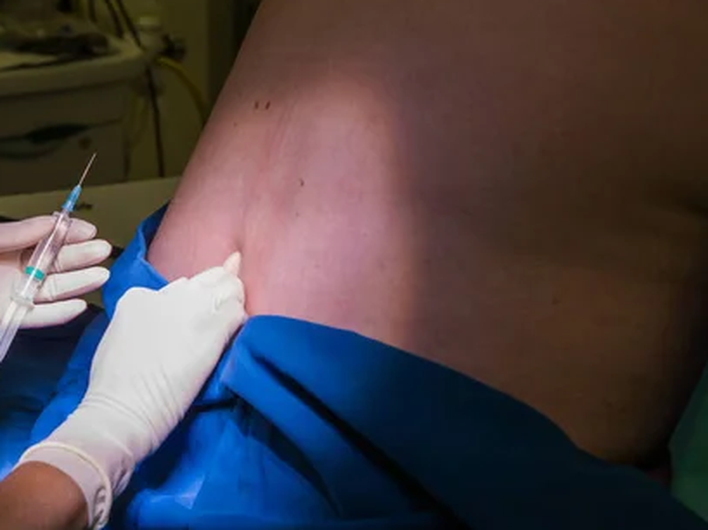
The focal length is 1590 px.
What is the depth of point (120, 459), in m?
0.951
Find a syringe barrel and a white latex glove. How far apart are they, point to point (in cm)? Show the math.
Syringe barrel: pixel (42, 260), depth ≈ 109.0 cm
White latex glove: pixel (142, 381), depth ≈ 99.3 cm
Offset across the image ≈ 10.6 cm
Depth offset = 109.0 - 99.3 = 9.7 cm
Distance = √(offset across the image² + depth offset²) = √(10.6² + 9.7²) = 14.4 cm
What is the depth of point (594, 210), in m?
0.932
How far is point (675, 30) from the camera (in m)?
0.921
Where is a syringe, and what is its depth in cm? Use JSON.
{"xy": [32, 283], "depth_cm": 108.5}
